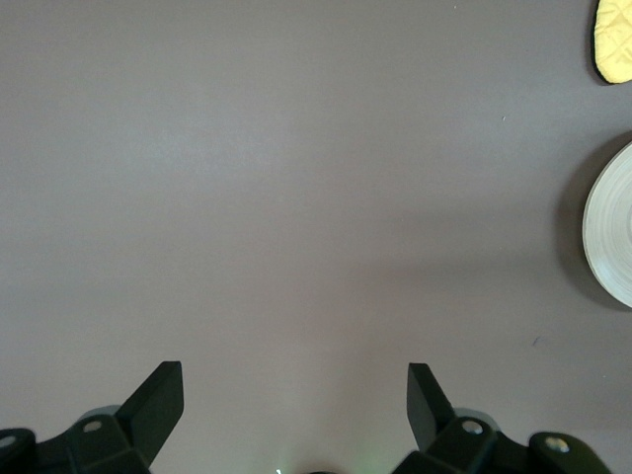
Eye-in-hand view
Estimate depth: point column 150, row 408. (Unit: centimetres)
12.2 centimetres
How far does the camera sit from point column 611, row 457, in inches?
27.2 inches
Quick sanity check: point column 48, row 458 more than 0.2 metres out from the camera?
no
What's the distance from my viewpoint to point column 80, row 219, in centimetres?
63.8 centimetres
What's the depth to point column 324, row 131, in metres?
0.604 metres
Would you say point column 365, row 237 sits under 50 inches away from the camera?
yes
